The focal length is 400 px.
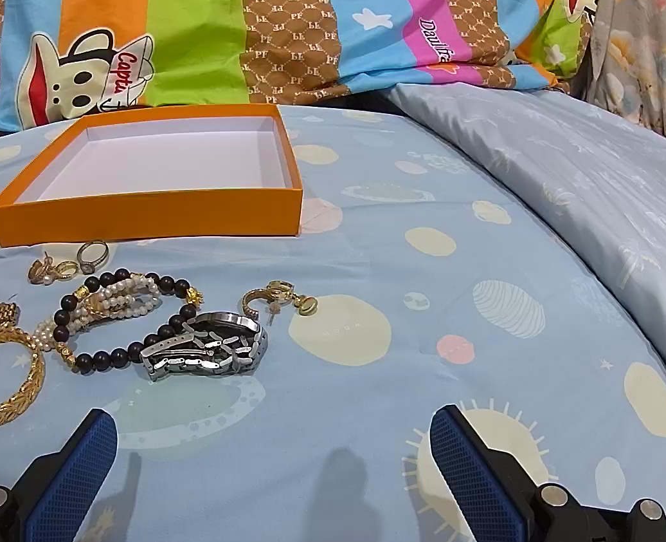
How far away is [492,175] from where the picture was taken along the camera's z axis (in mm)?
384

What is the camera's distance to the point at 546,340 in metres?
0.20

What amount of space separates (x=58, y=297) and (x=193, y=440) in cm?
11.9

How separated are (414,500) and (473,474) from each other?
0.171 feet

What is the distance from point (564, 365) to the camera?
186 mm

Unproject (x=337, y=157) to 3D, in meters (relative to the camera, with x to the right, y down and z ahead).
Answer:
(0.006, -0.104, 0.357)

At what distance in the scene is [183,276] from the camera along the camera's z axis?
0.655 feet

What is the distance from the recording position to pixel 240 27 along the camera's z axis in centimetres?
49.8

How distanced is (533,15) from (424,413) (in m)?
0.89

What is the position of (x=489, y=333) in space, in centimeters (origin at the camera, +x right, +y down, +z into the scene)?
(8.4, 3.1, 19.8)

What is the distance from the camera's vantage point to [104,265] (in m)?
0.20

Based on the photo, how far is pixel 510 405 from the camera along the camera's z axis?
0.16 m

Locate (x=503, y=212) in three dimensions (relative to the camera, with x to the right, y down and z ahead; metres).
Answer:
(0.146, -0.051, 0.316)

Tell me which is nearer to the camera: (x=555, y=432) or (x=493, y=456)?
(x=493, y=456)

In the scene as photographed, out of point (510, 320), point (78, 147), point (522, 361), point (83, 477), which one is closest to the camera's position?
point (83, 477)

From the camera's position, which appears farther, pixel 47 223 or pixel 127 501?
pixel 47 223

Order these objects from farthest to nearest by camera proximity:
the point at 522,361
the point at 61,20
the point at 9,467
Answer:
the point at 61,20
the point at 522,361
the point at 9,467

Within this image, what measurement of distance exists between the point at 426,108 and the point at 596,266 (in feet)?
0.99

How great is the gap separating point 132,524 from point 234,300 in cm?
11.7

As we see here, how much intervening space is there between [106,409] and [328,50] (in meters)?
0.54

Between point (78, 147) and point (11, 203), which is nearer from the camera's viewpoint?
point (11, 203)

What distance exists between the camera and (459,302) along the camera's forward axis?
214 millimetres

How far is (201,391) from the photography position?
0.15m
